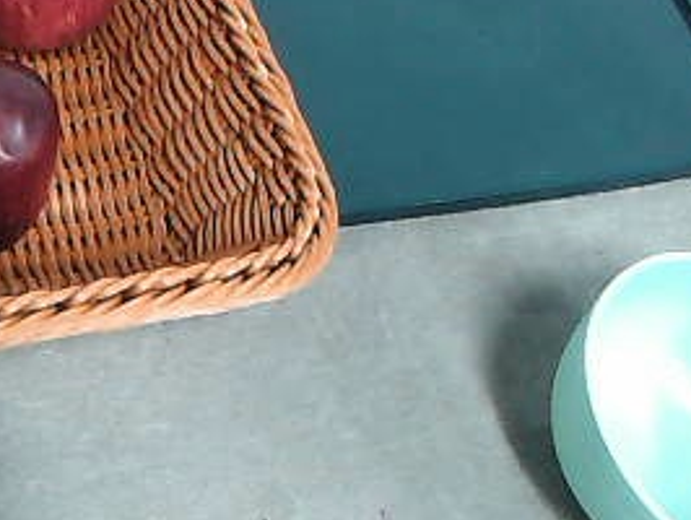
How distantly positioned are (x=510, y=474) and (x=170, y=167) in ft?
0.536

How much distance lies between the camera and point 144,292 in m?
0.332

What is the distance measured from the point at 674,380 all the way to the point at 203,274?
8.81 inches

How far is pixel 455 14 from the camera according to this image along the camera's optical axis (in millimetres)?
536

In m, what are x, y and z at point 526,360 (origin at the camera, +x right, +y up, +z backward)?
(0.068, -0.038, -0.458)

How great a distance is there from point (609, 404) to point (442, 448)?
7.7 centimetres

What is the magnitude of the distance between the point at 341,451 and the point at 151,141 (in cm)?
12.8

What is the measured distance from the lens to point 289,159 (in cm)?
37.9

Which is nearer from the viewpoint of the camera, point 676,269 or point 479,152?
point 676,269

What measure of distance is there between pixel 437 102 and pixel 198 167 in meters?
0.137

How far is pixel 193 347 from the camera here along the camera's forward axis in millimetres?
400

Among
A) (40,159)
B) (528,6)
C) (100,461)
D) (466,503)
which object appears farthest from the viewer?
(528,6)

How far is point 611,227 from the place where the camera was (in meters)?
0.512

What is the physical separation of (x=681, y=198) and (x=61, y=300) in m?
0.315

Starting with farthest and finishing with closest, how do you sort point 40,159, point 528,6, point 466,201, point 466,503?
point 528,6, point 466,201, point 466,503, point 40,159

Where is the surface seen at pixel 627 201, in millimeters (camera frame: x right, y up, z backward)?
(119, 24, -523)

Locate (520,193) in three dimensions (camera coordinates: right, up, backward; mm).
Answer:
(70, 26, -491)

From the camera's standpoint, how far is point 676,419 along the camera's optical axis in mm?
475

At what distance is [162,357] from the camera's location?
1.293 ft

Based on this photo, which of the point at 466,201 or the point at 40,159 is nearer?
the point at 40,159

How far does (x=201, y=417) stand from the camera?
1.275 ft

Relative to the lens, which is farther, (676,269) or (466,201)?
(466,201)

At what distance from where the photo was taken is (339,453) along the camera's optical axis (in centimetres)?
40.3
